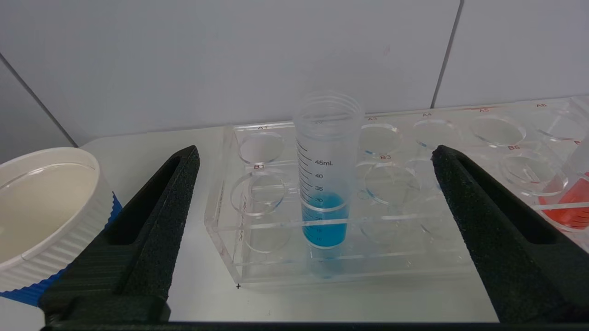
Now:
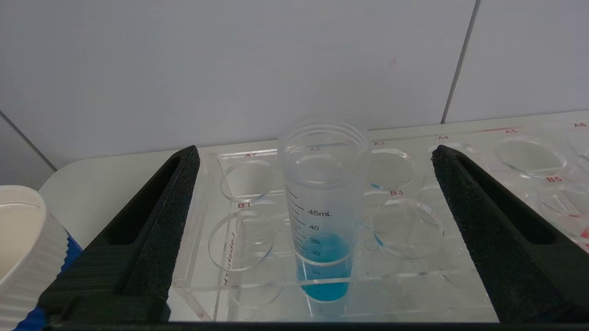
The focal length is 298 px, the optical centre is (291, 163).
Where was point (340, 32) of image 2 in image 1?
[340, 22]
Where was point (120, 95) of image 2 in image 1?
[139, 77]
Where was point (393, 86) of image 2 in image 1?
[387, 73]
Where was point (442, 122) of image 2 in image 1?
[432, 107]
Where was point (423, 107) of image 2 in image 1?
[414, 92]
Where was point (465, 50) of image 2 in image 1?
[452, 41]
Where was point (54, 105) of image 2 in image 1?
[78, 85]
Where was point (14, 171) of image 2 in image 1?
[37, 148]
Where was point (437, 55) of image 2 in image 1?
[427, 44]
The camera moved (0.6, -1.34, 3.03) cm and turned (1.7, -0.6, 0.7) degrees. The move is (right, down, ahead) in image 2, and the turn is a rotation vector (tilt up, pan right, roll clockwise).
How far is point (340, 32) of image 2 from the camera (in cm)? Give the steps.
Match in image 1: (340, 22)
Lens distortion: small
Without the rotation = (340, 22) rotated by (-1.7, 0.6, -0.7) degrees = (341, 32)
Shift in x = 341 - 340 = 1 px, too small to triangulate
Depth by eye ≈ 23.5 cm
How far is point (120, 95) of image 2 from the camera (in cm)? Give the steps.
Match in image 1: (139, 77)
Lens distortion: small
Without the rotation = (139, 77) rotated by (-1.7, 0.6, -0.7) degrees = (143, 89)
Shift in x = 143 - 120 = 23 px
Pixels from centre = 143 - 291 = -148 px
Depth = (focal length · move right - pixels from centre · move ahead) / shift = (298 · 0.6 - (-148) · 3.03) / 23 = (178.8 - (-448.44)) / 23 = 627.24 / 23 = 27.3 cm
